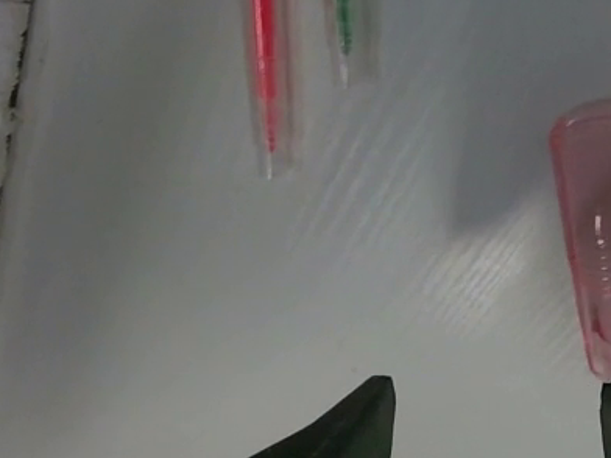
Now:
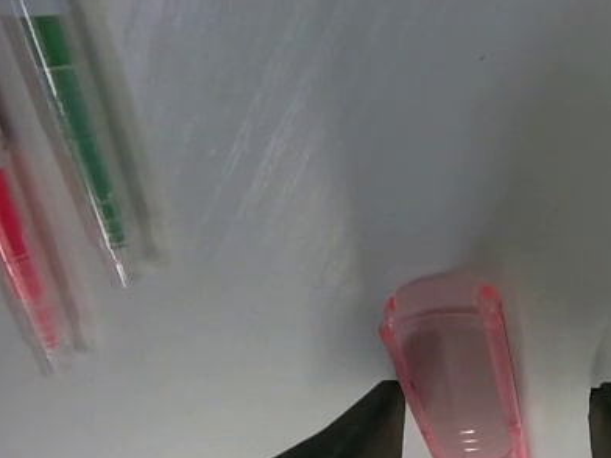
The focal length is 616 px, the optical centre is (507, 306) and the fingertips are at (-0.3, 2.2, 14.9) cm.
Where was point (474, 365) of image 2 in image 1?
out of view
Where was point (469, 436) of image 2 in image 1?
[609, 264]
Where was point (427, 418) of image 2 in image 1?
[576, 234]
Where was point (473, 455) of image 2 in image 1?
[609, 284]
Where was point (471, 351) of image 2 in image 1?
out of view
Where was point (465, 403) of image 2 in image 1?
out of view
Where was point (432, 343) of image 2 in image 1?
[593, 154]
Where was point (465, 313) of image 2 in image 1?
out of view
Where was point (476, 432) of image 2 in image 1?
out of view
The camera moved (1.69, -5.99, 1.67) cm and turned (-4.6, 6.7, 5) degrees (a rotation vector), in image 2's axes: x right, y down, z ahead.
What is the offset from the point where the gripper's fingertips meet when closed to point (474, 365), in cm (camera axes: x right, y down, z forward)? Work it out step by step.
In image 1: out of view, so can't triangulate
Estimated depth ≈ 13.8 cm
Right of the camera = (x - centre x) × depth / focal length = (474 - 507) × 13.8 / 616 = -0.7 cm
Down from the camera = (y - centre y) × depth / focal length = (365 - 306) × 13.8 / 616 = 1.3 cm
From the fingertips = (right, down, depth) - fingertips = (-0.7, 1.3, 13.8) - (-0.3, 2.2, 14.9) = (-0.4, -0.9, -1.1) cm
Would closing now pinch that exact spot? maybe
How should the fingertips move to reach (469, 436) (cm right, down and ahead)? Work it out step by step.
In image 1: (609, 264)
Lens distortion: small
With the camera's turn undone = (609, 264) rotated by (4.6, -6.7, -5) degrees = (531, 209)
Disparity in y = 209 - 436 = -227 px
Pixels from centre = 209 - 306 = -97 px
Depth = (focal length × move down - pixels from centre × move ahead) / disparity = (616 × (-5.99) - (-97) × 1.67) / (-227) = (-3689.84 - (-161.99)) / (-227) = -3527.85 / (-227) = 15.5 cm
Right of the camera = (x - centre x) × depth / focal length = (469 - 507) × 15.5 / 616 = -1.0 cm
Down from the camera = (y - centre y) × depth / focal length = (436 - 306) × 15.5 / 616 = 3.3 cm
From the fingertips = (right, down, depth) - fingertips = (-1.0, 3.3, 15.5) - (-0.3, 2.2, 14.9) = (-0.7, 1.1, 0.6) cm
Would closing now pinch that exact spot? maybe
